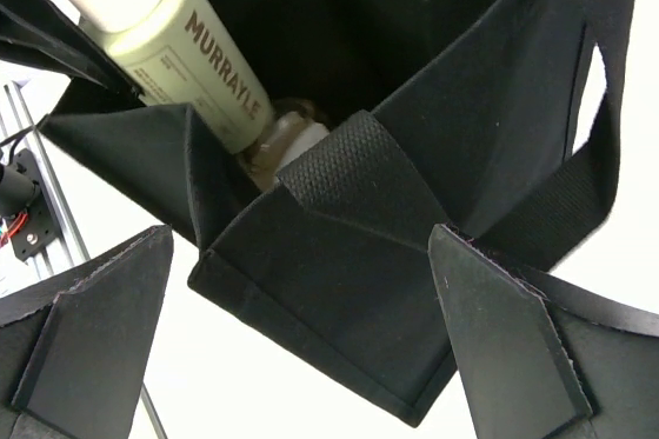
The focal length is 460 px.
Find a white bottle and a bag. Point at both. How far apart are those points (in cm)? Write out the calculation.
White bottle: pixel (144, 7), depth ≈ 23.2 cm
Bag: pixel (392, 13), depth ≈ 33.6 cm
Offset in the image plane ≈ 14.9 cm
Depth offset = 33.6 - 23.2 = 10.4 cm
Total distance = sqrt(offset in the image plane^2 + depth offset^2) = sqrt(14.9^2 + 10.4^2) = 18.2 cm
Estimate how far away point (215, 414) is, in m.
0.435
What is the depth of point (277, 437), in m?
0.408
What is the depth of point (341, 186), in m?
0.152
